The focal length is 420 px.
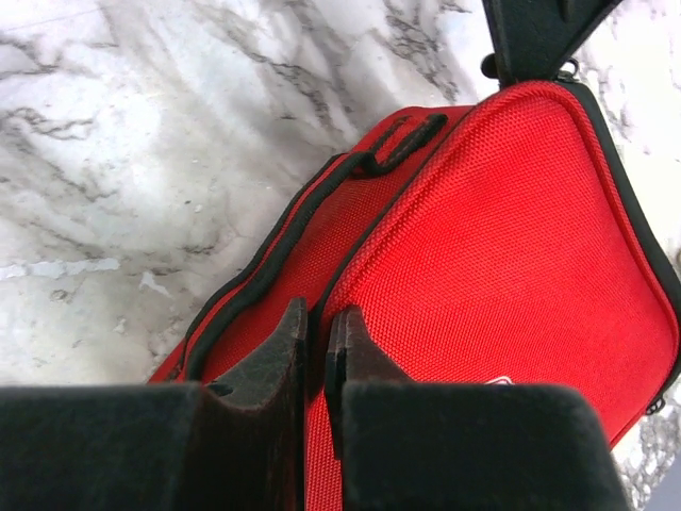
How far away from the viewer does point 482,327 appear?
0.538 ft

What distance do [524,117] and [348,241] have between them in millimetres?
74

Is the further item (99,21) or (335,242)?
(99,21)

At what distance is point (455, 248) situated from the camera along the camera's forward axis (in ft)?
0.485

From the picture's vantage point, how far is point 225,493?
0.040 m

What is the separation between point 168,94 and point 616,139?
332mm

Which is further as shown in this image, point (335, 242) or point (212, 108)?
point (212, 108)

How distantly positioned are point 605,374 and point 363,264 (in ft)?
0.505

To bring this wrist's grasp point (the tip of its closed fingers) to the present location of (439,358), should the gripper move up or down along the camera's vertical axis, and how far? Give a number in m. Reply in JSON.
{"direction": "down", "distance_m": 0.020}

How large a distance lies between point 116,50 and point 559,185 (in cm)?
19.6

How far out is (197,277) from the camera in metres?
0.219

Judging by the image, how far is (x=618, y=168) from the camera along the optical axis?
170 millimetres

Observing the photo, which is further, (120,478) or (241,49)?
(241,49)

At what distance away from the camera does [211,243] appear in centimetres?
21.8

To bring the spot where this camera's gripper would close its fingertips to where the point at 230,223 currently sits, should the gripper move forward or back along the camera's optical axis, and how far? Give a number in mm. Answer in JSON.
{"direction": "forward", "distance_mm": 71}

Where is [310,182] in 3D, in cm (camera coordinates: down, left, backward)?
(-3.9, 1.7, -22.0)

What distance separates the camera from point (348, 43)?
226 millimetres

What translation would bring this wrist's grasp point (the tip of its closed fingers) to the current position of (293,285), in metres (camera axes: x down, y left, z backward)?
(-0.008, 0.011, -0.005)

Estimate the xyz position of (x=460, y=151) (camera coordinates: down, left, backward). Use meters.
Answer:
(-0.035, -0.039, -0.138)

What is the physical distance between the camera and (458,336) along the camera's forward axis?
160 millimetres

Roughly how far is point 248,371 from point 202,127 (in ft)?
0.512

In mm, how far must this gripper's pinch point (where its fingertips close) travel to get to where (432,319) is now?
40

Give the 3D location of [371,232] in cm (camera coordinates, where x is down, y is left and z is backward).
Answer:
(-0.8, -1.0, -13.6)

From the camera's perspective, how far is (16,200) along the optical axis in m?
0.180

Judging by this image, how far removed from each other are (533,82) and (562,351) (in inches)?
4.63

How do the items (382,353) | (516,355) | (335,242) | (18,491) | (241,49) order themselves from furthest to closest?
1. (241,49)
2. (516,355)
3. (335,242)
4. (382,353)
5. (18,491)

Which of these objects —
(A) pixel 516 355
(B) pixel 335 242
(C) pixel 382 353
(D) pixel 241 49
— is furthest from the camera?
(D) pixel 241 49
